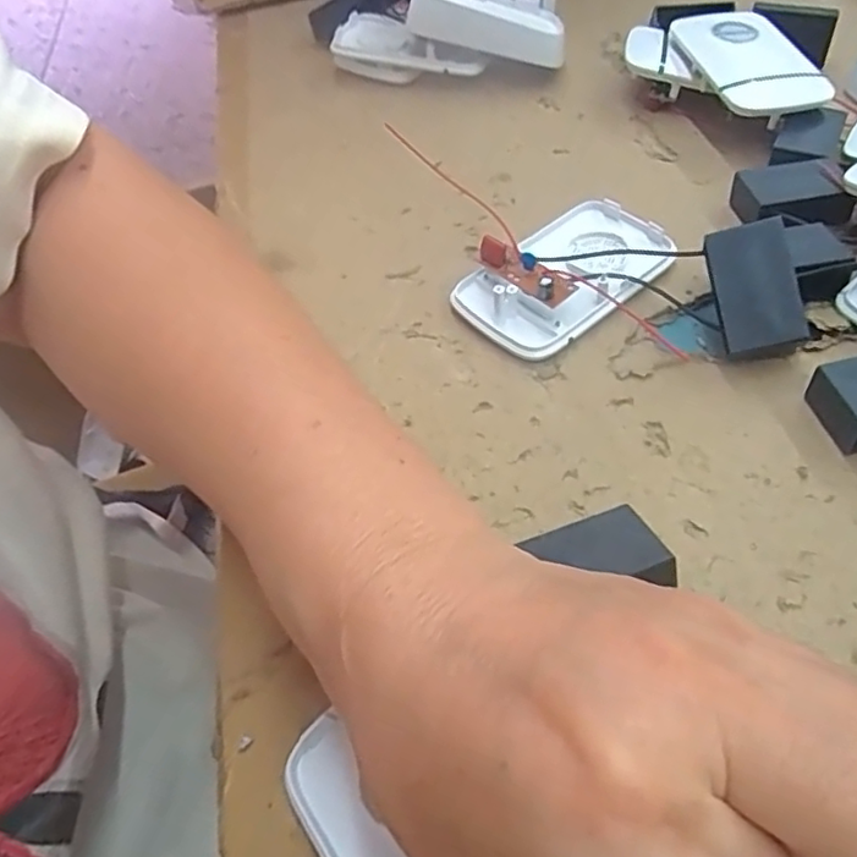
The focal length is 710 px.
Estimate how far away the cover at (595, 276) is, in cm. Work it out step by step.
Opposite edges: (480, 335), (637, 216)
Real size: about 8.5 cm
Size in the image = sqrt((637 - 480)^2 + (335 - 216)^2) = 197 px
Depth = focal length * real size / size in the image = 710 * 8.5 / 197 = 30.6 cm
